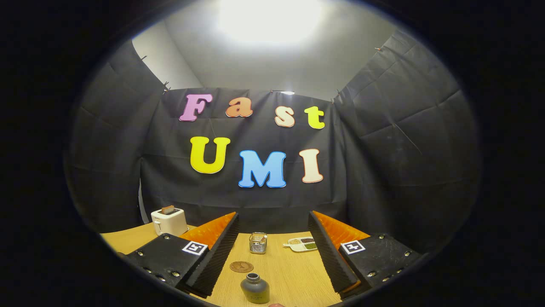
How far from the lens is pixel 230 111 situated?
1047 mm

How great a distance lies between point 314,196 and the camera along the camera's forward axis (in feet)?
2.879

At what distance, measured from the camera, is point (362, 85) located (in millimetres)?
777

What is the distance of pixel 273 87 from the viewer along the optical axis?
2413mm

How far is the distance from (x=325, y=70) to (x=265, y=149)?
81.59 inches

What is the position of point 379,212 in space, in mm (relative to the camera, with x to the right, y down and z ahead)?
(562, 335, 547)

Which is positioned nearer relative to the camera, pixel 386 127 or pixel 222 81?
pixel 386 127

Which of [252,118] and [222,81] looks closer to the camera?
[252,118]

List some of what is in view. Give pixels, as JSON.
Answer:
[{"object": "bottle", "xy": [255, 288]}]

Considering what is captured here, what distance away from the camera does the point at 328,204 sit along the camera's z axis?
855mm

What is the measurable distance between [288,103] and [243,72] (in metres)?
1.783

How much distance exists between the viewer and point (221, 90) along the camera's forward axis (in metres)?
1.099

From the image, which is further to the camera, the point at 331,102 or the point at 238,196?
the point at 331,102

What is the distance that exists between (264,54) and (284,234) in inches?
103.81

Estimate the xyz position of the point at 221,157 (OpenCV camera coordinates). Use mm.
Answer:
(-386, -16, 936)

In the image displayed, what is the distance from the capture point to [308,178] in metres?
0.913

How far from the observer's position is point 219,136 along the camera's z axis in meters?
0.977

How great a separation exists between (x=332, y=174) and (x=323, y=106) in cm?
68.4
